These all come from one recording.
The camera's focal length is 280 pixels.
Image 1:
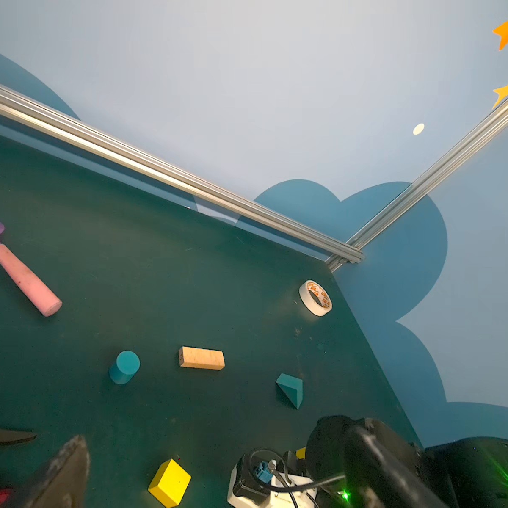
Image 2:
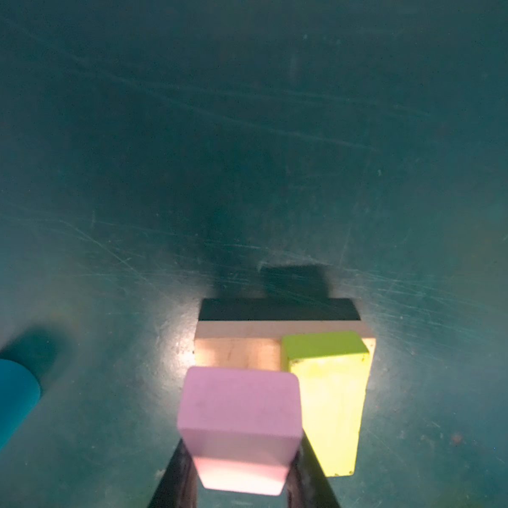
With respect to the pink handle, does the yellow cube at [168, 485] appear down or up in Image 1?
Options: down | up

down

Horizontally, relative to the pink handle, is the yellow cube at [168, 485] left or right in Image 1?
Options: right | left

right

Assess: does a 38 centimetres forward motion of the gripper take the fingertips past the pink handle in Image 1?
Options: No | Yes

Yes

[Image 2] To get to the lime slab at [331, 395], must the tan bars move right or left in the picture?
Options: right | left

right

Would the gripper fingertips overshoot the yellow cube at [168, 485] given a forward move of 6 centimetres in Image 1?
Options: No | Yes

No

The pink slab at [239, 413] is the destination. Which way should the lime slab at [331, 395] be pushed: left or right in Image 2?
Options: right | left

left

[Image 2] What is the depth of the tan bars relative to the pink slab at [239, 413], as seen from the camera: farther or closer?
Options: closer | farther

farther

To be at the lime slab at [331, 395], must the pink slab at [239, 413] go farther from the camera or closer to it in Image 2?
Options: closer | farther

farther

